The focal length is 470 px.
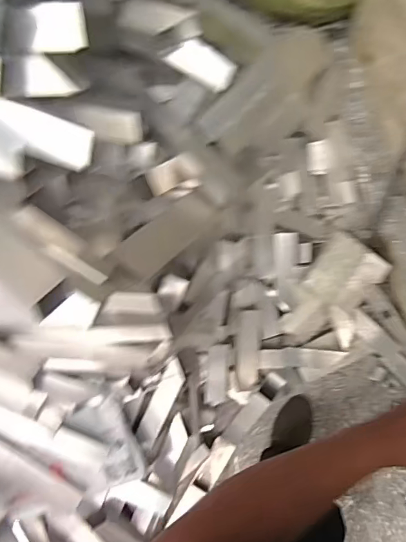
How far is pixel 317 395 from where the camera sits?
1231mm

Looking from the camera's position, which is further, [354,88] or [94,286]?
[354,88]

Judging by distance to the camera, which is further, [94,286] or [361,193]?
[361,193]

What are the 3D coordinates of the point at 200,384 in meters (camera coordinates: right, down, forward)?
(-0.005, 0.287, 1.152)

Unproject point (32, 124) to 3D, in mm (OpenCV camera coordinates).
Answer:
(-233, -196, 725)

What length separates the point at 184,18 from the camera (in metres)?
0.893

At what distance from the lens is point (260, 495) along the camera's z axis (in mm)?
368

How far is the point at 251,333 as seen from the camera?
115.3 cm

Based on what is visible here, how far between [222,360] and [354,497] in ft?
1.781

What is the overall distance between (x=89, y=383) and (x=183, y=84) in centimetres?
66.5

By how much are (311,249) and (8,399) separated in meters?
0.773

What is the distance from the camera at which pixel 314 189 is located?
3.797 feet

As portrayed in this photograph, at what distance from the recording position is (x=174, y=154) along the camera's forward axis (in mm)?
1023

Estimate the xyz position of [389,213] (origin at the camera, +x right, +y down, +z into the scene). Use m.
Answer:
(0.435, -0.131, 1.090)

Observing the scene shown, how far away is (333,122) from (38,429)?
941 millimetres

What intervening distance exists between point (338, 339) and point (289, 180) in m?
0.415

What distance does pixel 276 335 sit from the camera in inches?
47.13

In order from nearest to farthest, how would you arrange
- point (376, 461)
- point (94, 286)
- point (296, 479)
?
point (296, 479)
point (376, 461)
point (94, 286)

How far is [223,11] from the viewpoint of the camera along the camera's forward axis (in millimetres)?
1133

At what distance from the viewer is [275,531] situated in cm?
36.0

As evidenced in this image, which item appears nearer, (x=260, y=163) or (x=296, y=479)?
(x=296, y=479)

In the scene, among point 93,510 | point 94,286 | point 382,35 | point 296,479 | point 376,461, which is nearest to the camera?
point 296,479

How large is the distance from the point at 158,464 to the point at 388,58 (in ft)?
3.422
